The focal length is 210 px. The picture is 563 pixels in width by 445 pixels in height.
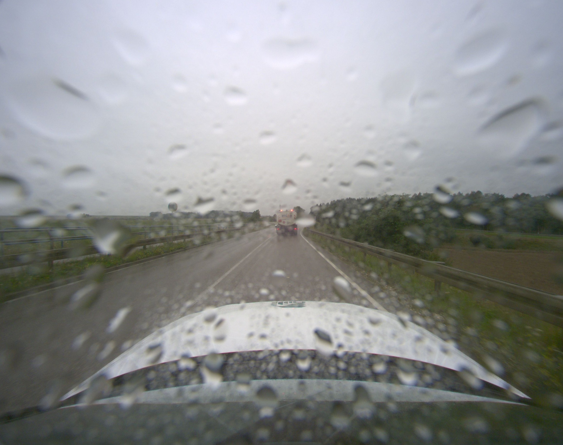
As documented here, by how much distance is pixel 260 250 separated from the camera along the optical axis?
38.4 feet

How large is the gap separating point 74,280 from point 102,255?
270cm

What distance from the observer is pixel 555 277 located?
38306 millimetres

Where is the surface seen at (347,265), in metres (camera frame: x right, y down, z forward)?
(2.20, 1.54, 7.50)

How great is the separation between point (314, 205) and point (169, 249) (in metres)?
16.3

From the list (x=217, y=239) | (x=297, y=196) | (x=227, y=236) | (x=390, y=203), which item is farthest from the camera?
(x=297, y=196)

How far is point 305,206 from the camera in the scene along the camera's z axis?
947 inches

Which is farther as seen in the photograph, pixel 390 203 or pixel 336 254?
pixel 390 203

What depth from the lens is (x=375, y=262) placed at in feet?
23.9

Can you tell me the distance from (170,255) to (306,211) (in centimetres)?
1600

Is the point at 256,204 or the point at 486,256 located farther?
the point at 486,256

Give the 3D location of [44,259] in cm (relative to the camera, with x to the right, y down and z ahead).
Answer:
(-637, 100, 558)

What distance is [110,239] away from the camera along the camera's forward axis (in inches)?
479

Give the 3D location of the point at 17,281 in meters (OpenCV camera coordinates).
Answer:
(-6.31, 1.40, 4.96)

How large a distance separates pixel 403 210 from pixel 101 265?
52.4 ft

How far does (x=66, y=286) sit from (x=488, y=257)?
3203 inches

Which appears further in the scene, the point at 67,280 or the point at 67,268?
the point at 67,268

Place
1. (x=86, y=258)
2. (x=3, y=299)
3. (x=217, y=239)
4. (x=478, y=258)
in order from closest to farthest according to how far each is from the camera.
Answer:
(x=3, y=299)
(x=86, y=258)
(x=217, y=239)
(x=478, y=258)

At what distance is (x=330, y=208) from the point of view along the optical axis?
47.3 meters

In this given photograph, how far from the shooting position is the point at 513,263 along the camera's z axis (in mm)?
50027

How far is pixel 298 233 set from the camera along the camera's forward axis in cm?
2406

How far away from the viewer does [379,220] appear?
14602 mm

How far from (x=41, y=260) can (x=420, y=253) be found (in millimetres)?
17811
